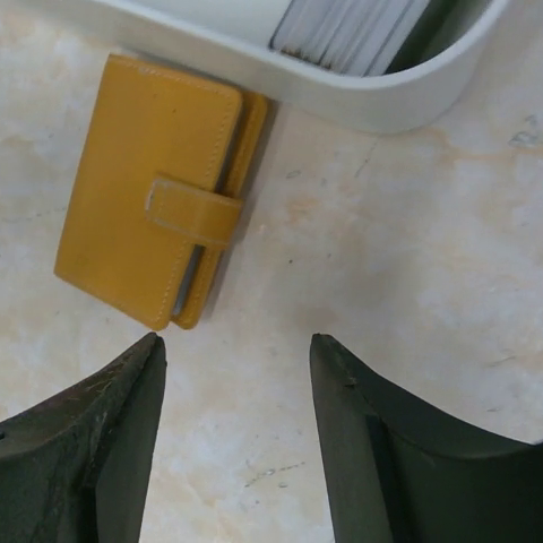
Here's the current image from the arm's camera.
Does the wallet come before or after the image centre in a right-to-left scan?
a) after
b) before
a

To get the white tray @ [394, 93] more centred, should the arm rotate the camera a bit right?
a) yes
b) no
a

